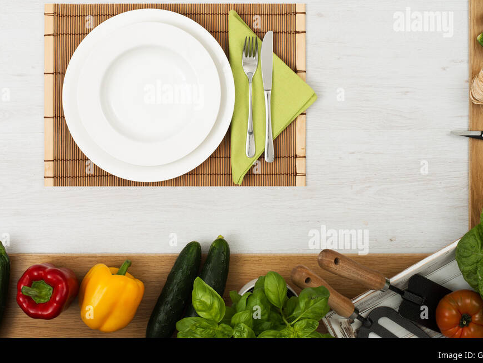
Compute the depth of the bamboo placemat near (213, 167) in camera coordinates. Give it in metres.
1.033 metres
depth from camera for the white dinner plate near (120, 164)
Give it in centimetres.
100.9 centimetres
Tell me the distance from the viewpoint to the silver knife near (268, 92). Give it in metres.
0.999 metres
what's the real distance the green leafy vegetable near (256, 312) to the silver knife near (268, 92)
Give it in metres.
0.363 metres
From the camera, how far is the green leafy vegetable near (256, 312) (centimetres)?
85.5 centimetres
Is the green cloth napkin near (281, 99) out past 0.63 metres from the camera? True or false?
true
